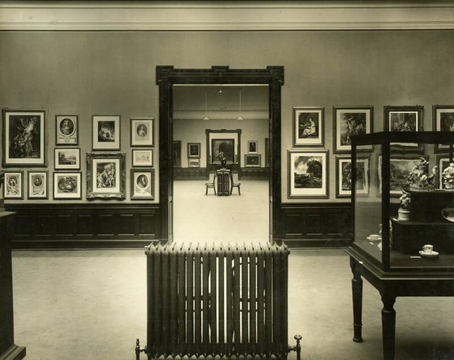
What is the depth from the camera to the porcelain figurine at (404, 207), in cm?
387.1
